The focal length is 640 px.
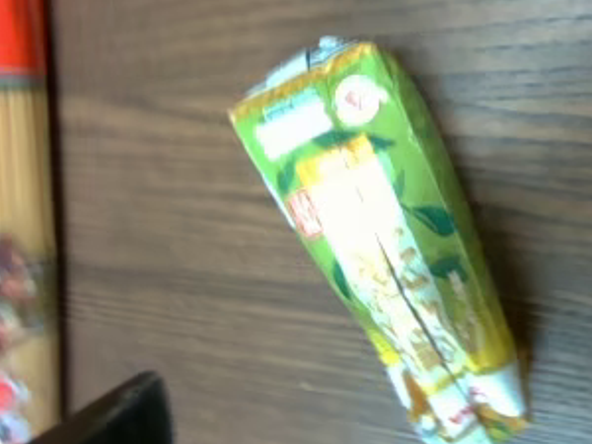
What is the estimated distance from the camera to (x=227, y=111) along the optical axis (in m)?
0.262

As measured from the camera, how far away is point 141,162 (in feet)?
0.933

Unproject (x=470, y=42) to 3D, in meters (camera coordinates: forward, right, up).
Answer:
(0.215, 0.061, 0.063)

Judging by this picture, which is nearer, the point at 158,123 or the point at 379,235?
the point at 379,235

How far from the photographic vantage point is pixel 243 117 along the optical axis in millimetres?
211

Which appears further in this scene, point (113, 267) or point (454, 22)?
point (113, 267)

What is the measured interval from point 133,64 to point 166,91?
19 millimetres

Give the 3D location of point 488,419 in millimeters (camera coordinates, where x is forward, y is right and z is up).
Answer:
(209, 64, -66)

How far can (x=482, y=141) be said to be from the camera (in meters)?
0.220

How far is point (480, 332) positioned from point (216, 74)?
0.143 m

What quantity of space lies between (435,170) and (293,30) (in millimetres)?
84

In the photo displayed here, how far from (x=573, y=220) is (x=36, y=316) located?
227 mm

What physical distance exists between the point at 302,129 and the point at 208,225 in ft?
0.299

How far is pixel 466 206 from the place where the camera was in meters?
0.216

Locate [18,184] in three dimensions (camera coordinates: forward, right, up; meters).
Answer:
(0.287, -0.111, 0.016)

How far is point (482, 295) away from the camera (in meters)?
0.203

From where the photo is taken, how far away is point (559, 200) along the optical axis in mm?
212

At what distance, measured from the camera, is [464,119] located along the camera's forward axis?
22.1 centimetres

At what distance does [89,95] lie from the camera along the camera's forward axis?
28.9 cm

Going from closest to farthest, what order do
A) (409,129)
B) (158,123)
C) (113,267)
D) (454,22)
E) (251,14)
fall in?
(409,129) → (454,22) → (251,14) → (158,123) → (113,267)

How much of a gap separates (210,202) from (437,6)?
121mm

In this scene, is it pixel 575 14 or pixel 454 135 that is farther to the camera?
pixel 454 135

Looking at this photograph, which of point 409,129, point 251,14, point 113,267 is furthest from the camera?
point 113,267
